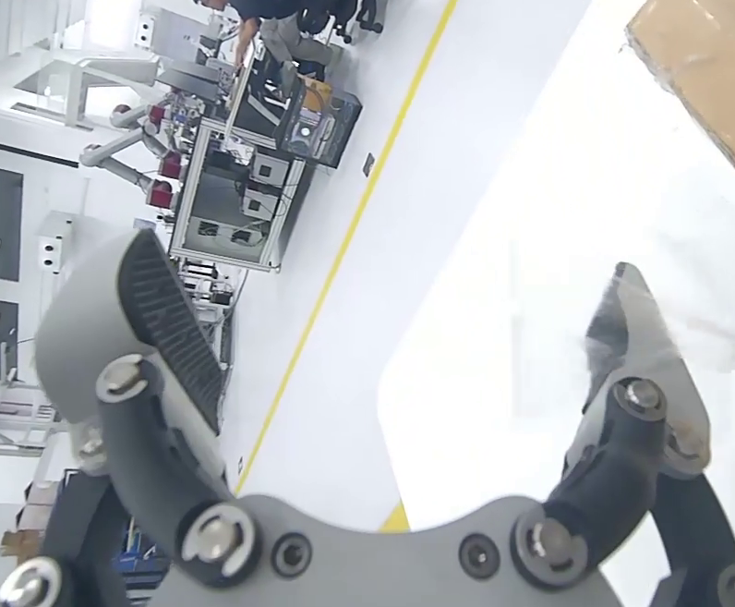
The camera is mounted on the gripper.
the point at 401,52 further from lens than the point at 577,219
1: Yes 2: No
1: Yes
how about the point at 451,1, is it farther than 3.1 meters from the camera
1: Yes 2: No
2: No
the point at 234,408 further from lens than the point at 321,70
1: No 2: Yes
2: Yes
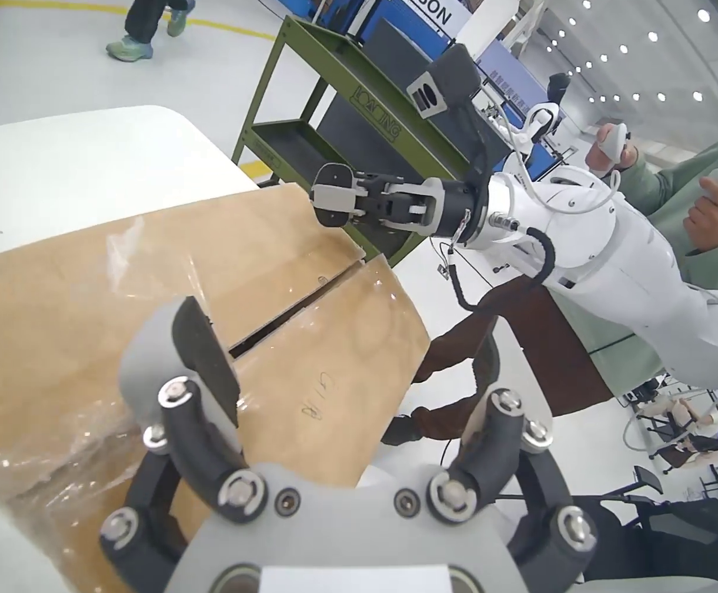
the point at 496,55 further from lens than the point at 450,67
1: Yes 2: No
1: Yes
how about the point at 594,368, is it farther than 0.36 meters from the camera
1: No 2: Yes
2: Yes
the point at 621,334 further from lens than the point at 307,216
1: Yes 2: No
1: Yes
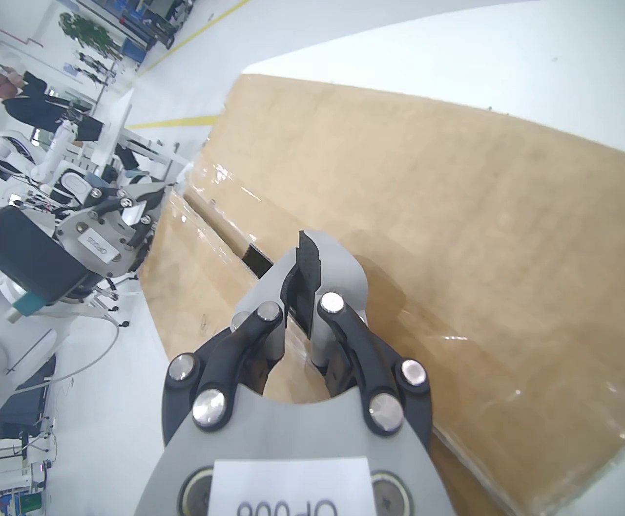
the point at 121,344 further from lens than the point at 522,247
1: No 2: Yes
2: Yes
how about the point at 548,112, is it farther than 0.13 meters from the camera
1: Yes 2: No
1: Yes
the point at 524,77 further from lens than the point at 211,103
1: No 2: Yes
1: No
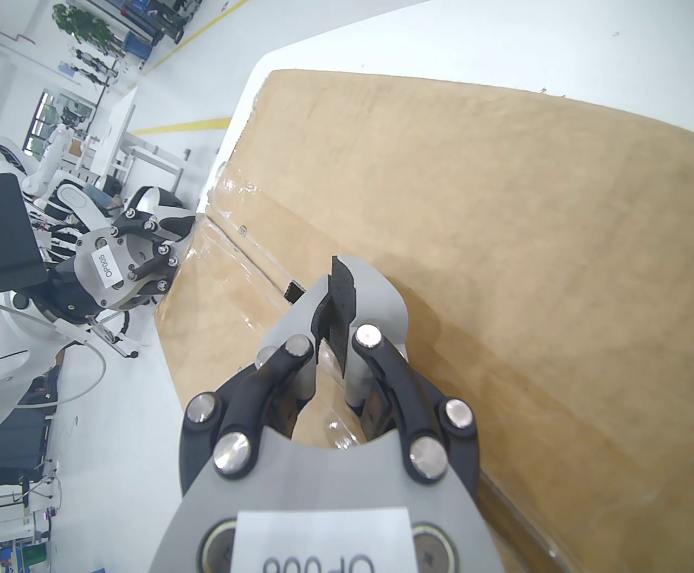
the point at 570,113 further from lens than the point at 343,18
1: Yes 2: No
2: No
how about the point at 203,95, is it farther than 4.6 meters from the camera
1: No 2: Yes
1: No
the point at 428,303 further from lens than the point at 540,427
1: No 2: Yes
2: Yes
